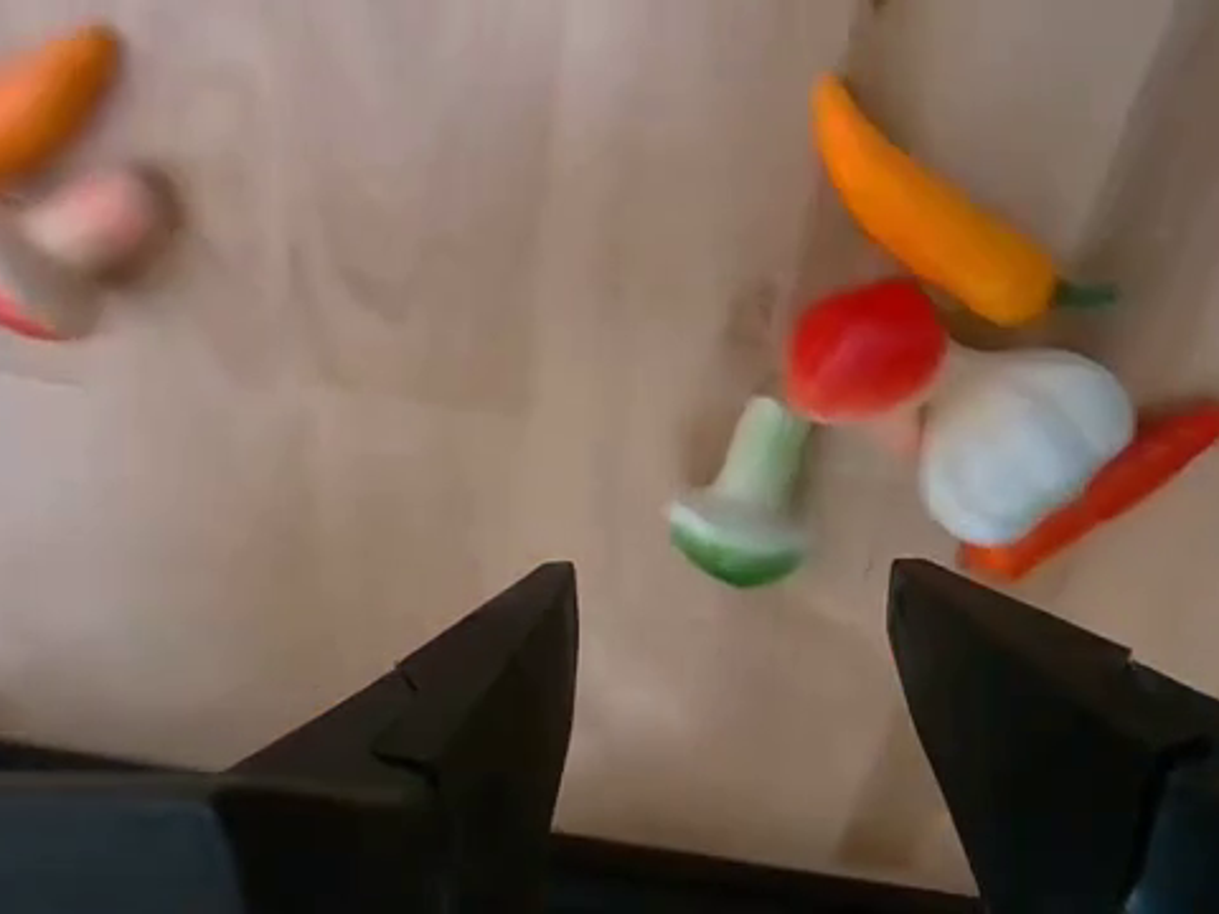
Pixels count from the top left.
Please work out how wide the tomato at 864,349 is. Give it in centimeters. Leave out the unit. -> 2.7
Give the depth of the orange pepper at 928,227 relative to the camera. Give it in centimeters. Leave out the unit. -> 13.3
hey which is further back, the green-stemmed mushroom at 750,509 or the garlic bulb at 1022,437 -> green-stemmed mushroom
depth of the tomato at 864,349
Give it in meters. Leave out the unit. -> 0.133
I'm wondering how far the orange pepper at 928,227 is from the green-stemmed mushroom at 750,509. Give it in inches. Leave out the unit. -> 2.3
